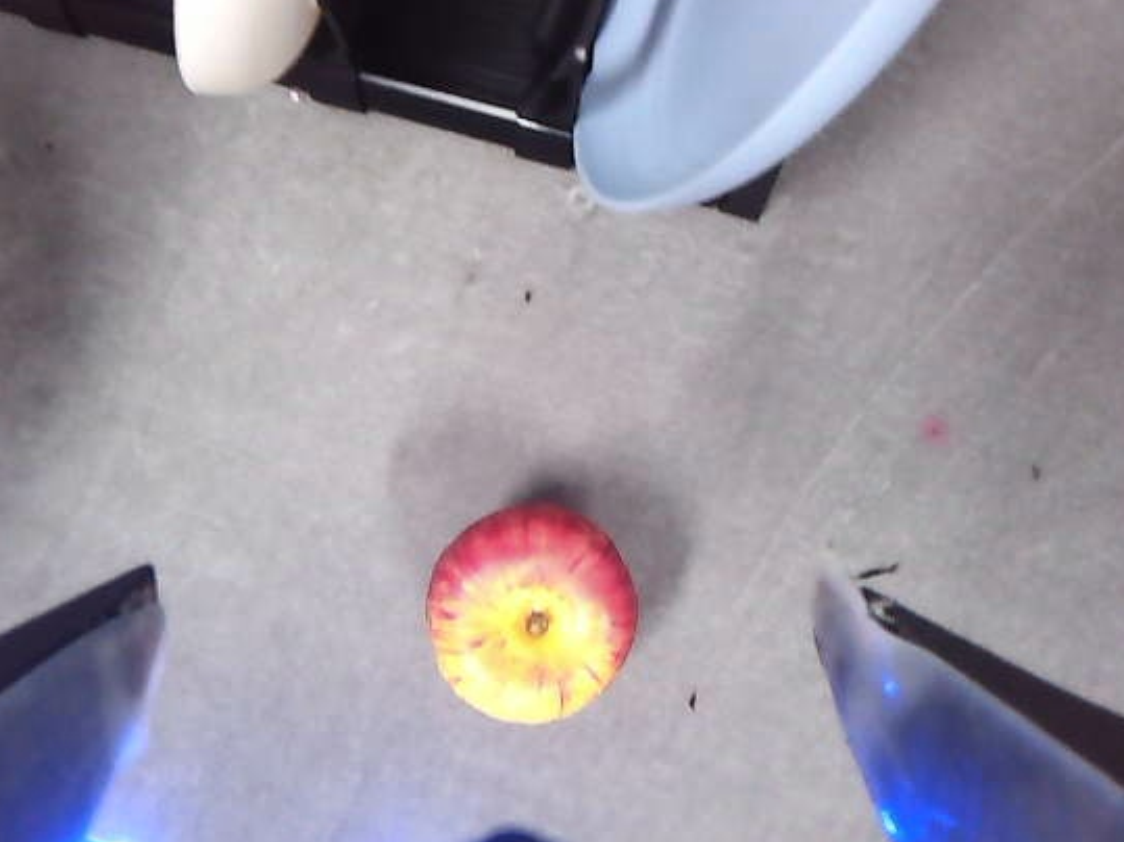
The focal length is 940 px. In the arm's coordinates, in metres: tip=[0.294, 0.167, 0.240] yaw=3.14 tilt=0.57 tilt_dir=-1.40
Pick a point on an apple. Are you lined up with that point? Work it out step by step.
Apple: at (530, 597)
Spot straight below the gripper: (550, 593)
Gap right in the picture ≈ -0.006 m
Gap up in the picture ≈ -0.001 m
Picture right, in the arm's axes = (cos(yaw), sin(yaw)) = (cos(3.14), sin(3.14)) = (-1.000, 0.002)
Picture up, in the arm's axes = (-sin(yaw), cos(yaw)) = (-0.002, -1.000)
Move = gap right * picture right + gap up * picture up = -0.006 * (-1.000, 0.002) + (-0.001) * (-0.002, -1.000) = (0.006, 0.001) m
New position = tip + move = (0.294, 0.167) + (0.006, 0.001) = (0.300, 0.168) m
Length of the move = sqrt(0.006^2 + 0.001^2) = 0.006 m
Lined up (within 0.02 m)? 0.006 < 0.02, so yes
